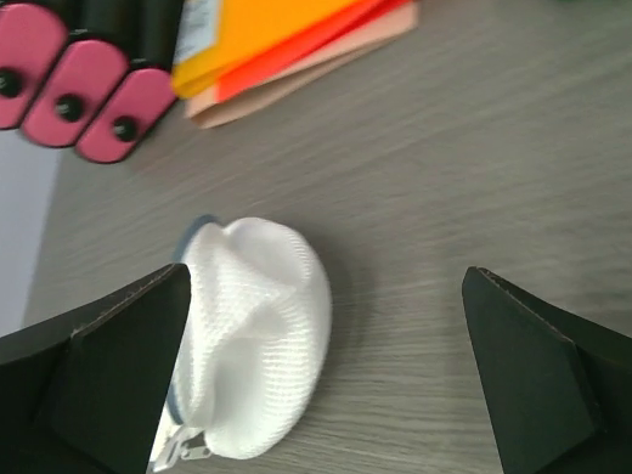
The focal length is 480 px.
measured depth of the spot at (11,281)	79.3 cm
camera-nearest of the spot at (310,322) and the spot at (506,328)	The spot at (506,328)
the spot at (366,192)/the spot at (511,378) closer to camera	The spot at (511,378)
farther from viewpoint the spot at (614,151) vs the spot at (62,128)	The spot at (62,128)
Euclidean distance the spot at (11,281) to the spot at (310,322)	74.3 cm
